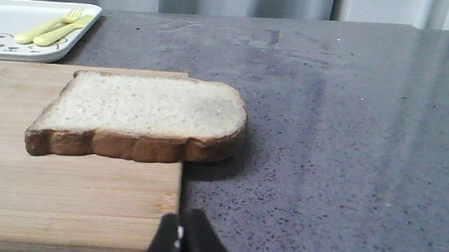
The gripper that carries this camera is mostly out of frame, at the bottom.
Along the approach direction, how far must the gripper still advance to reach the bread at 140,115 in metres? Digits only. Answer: 0.167
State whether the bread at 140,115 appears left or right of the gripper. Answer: left
